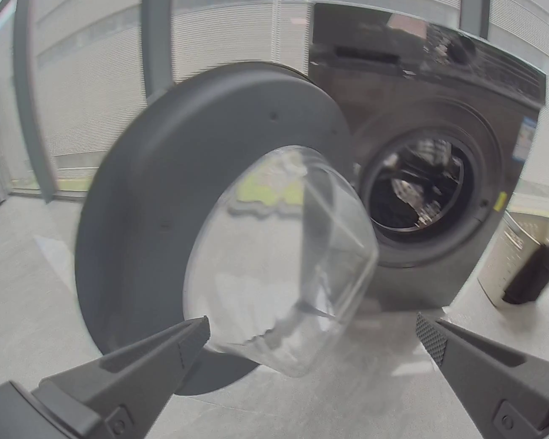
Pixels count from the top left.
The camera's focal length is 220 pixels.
What's the camera's distance to the point at 413,23? No need to be exact. Answer: The distance from the camera to the point at 413,23 is 25 centimeters.
What's the camera's distance to the point at 219,380? No need to be exact. Answer: The distance from the camera to the point at 219,380 is 27 centimeters.
What's the camera's distance to the point at 395,371? No need to be exact. Answer: The distance from the camera to the point at 395,371 is 51 centimeters.
What's the camera's distance to the point at 404,264? No need to be exact. Answer: The distance from the camera to the point at 404,264 is 55 centimeters.
What's the camera's distance to the point at 484,112? No need to be exact. Answer: The distance from the camera to the point at 484,112 is 30 centimeters.
What's the camera's distance to the point at 482,69? No need to be exact. Answer: The distance from the camera to the point at 482,69 is 25 centimeters.
Estimate the true distance between the point at 395,371 and the point at 219,380. No need to be exact. Answer: The straight-line distance between the point at 395,371 and the point at 219,380 is 55 centimeters.
How far away does the point at 415,177 sit from the point where this was shot? No need to be exact. Answer: The photo places the point at 415,177 at a depth of 70 centimeters.
